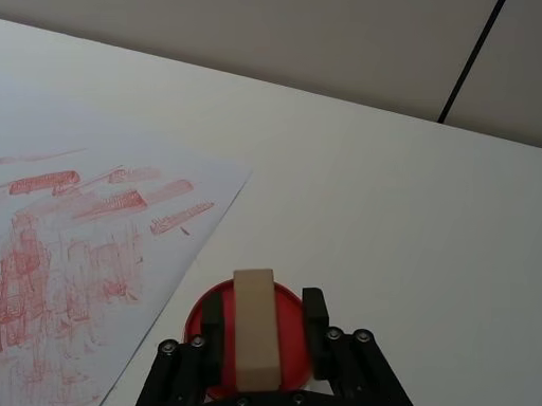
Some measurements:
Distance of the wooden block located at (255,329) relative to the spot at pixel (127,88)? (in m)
0.240 m
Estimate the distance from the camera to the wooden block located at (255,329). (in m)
0.162 m
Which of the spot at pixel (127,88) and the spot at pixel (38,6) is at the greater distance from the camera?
The spot at pixel (38,6)
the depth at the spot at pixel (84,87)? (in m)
0.318 m
